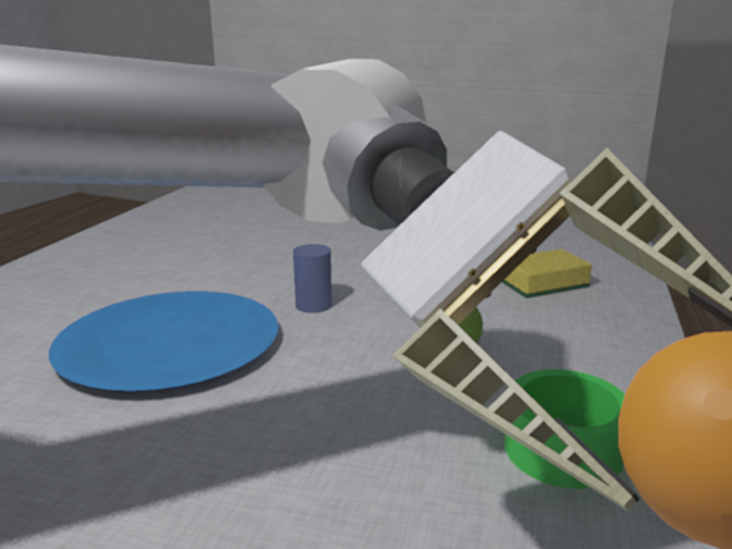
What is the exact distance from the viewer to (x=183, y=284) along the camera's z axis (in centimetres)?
86.3

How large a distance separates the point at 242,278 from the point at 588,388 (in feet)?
1.637

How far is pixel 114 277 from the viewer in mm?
888

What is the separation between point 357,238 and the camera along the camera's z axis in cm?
103.9

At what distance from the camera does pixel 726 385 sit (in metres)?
0.215

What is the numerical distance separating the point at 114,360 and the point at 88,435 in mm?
123

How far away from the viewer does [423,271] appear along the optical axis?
0.340m

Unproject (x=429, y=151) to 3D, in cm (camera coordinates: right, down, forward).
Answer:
(4.0, -7.7, 40.8)

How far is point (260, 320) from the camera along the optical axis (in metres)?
0.732

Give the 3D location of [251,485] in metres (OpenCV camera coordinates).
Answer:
(-0.086, 0.158, 0.496)

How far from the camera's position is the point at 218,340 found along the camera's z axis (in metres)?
0.707

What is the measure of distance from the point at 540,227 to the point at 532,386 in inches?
9.79

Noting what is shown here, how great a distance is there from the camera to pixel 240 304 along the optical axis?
77.3cm

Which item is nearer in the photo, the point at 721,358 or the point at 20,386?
the point at 721,358

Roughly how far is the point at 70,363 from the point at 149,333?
0.093 metres

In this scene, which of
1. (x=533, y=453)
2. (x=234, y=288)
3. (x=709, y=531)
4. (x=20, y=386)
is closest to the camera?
(x=709, y=531)

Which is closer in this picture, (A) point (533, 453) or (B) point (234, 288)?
(A) point (533, 453)

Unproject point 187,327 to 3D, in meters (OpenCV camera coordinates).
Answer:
(-0.197, 0.058, 0.737)

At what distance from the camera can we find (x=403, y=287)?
0.341 metres

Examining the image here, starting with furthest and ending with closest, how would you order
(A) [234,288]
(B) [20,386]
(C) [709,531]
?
(A) [234,288] > (B) [20,386] > (C) [709,531]

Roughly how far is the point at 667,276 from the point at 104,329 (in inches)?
23.86

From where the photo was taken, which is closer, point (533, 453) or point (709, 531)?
point (709, 531)

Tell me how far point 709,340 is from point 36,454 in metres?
0.506
